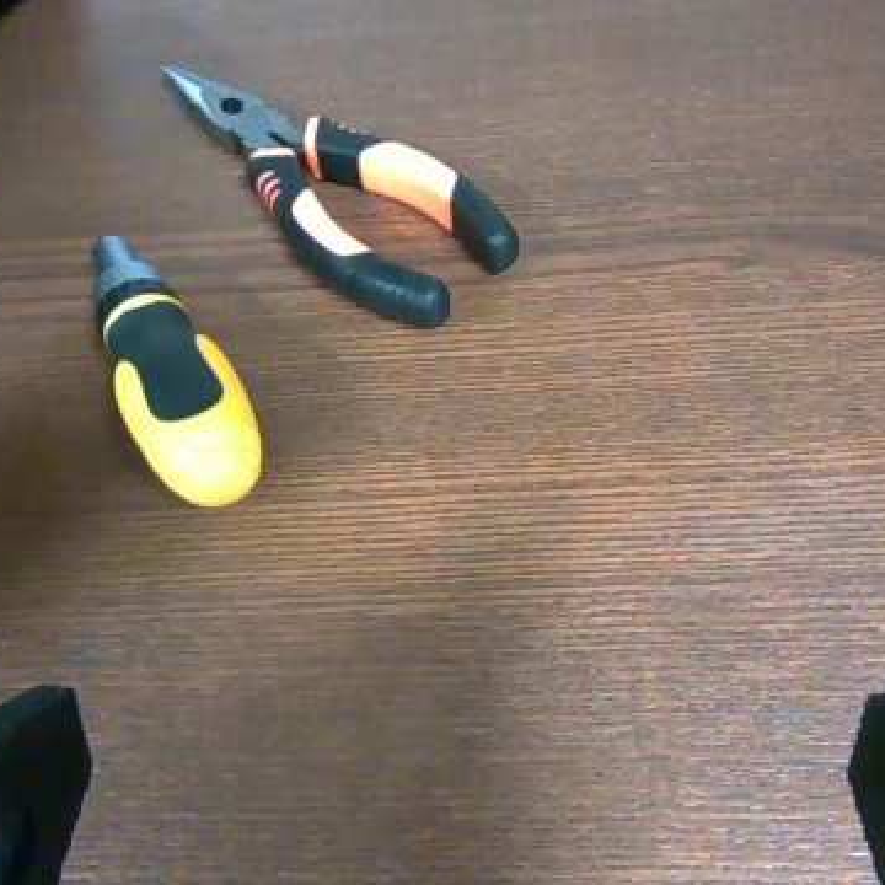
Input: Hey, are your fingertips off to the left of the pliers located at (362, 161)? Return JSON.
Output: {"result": false}
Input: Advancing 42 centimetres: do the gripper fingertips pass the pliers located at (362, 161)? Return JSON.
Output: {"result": true}
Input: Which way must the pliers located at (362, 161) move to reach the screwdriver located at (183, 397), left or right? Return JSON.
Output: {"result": "left"}
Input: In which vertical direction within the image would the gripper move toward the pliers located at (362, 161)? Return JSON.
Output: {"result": "up"}
